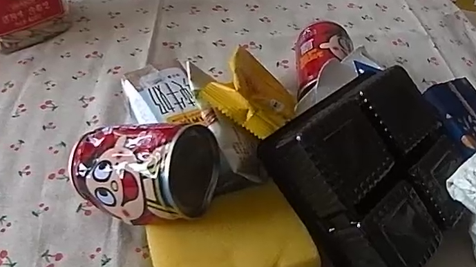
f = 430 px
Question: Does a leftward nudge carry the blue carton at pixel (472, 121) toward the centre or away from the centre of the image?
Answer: Toward the centre.

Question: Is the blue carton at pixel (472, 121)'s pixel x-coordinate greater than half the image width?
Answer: Yes.

